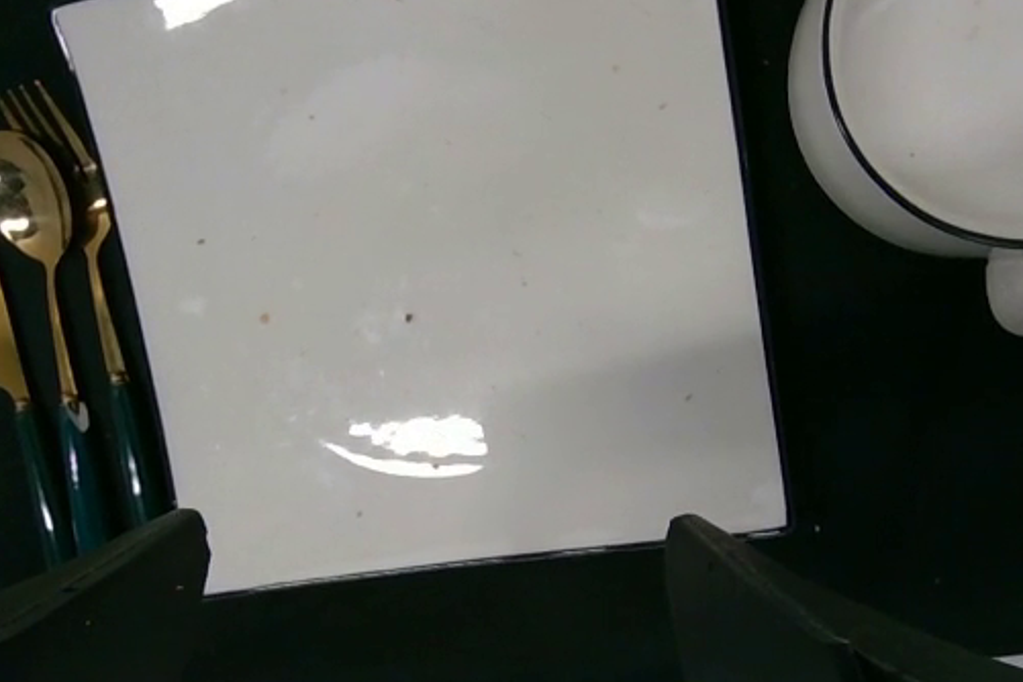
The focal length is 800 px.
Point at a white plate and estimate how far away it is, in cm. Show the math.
Position in the image: (425, 180)
Endpoints: (135, 291), (744, 208)
Size in pixels = sqrt((744 - 135)**2 + (291 - 208)**2) = 615 px
Real size ~ 20.9 cm
Distance from the camera = focal length * real size / size in pixels = 800 * 20.9 / 615 = 27.2 cm
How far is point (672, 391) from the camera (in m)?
0.26
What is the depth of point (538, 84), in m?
0.25
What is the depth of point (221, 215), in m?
0.28
